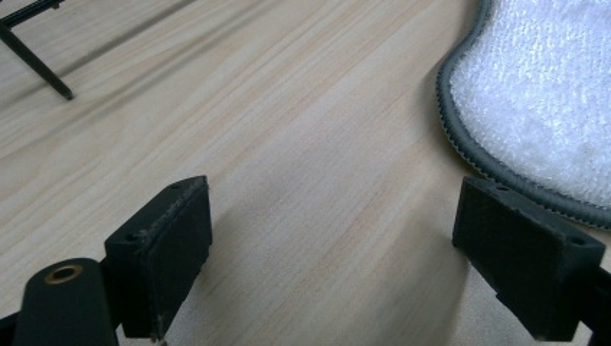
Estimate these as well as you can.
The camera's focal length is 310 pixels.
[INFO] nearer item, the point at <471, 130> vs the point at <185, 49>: The point at <471, 130>.
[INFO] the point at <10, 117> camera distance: 128 millimetres.
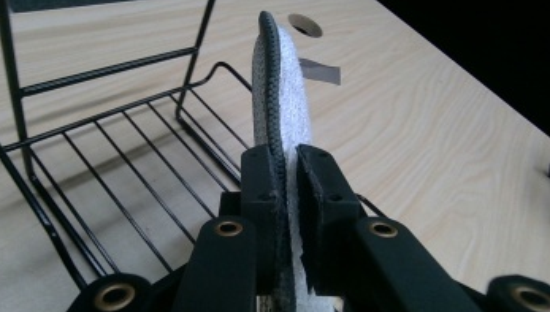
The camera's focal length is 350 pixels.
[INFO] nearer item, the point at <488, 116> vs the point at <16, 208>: The point at <16, 208>.
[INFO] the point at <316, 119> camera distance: 327 millimetres.
